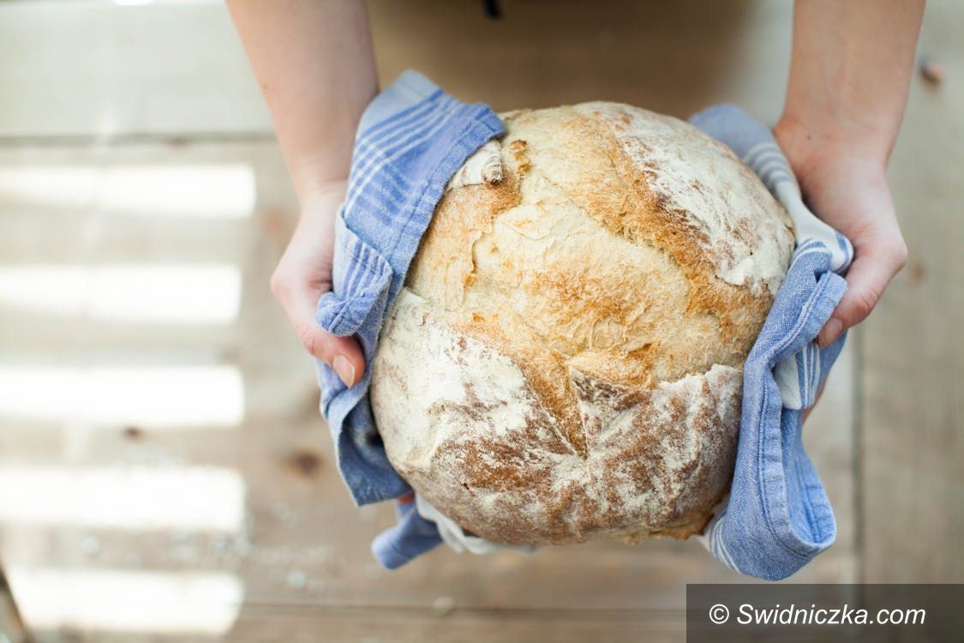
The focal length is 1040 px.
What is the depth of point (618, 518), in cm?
57.3
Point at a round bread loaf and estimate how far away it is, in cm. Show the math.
Location: (579, 330)
Opposite edges: (483, 534), (679, 122)
Size in pixels = √((679 - 483)² + (534 - 122)²) = 456 px
True size ≈ 24.8 cm
Distance = focal length · true size / size in pixels = 1040 · 24.8 / 456 = 56.6 cm
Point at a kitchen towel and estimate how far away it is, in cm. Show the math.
Location: (380, 264)
Opposite edges: (380, 561), (411, 71)
Size in pixels = √((411 - 380)² + (561 - 71)²) = 491 px
True size ≈ 28.4 cm
Distance = focal length · true size / size in pixels = 1040 · 28.4 / 491 = 60.2 cm
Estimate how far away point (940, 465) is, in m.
0.83
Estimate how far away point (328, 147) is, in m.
0.68
